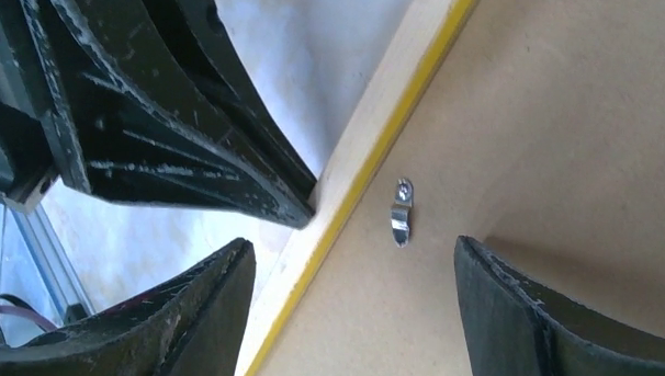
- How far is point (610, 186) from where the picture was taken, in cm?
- around 12.3 centimetres
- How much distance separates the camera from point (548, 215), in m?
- around 0.135 metres
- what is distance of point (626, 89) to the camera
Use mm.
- around 117 millimetres
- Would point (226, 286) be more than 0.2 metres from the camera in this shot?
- no
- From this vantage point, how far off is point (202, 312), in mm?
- around 102 millimetres
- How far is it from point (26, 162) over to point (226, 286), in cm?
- around 8.0 centimetres
